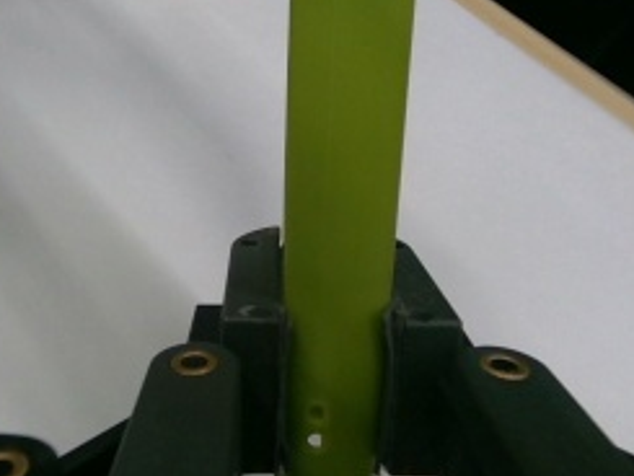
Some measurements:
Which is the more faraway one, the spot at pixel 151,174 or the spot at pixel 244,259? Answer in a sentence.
The spot at pixel 151,174 is further.
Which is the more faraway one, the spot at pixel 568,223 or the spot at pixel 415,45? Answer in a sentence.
The spot at pixel 415,45 is further.
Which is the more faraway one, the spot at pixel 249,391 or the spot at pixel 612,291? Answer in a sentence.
The spot at pixel 612,291 is further.
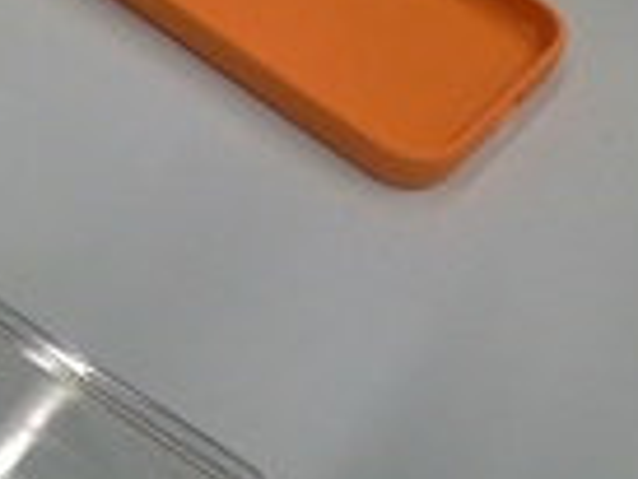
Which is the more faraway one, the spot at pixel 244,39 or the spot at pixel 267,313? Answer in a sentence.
The spot at pixel 244,39 is further.
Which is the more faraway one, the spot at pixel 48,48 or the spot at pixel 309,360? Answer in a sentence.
The spot at pixel 48,48 is further.
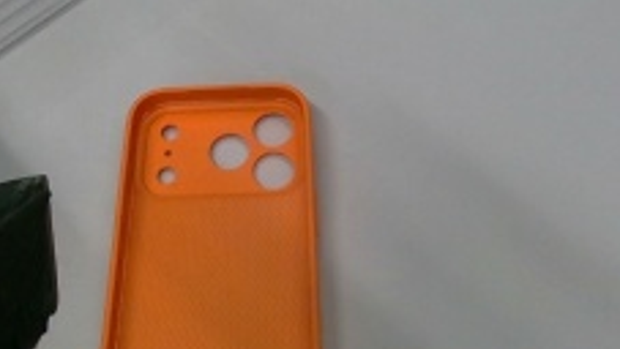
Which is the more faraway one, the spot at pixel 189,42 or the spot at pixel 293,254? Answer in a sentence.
The spot at pixel 189,42 is further.
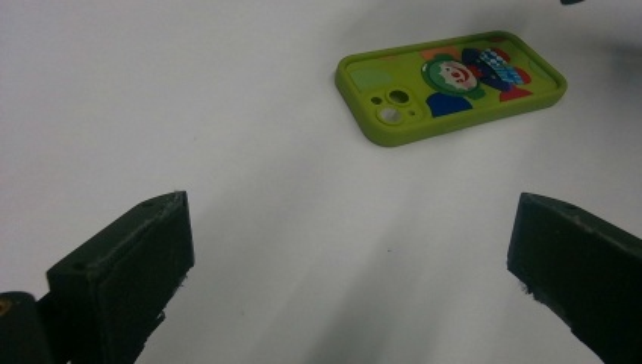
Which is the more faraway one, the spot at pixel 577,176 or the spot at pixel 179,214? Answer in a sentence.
The spot at pixel 577,176 is further.
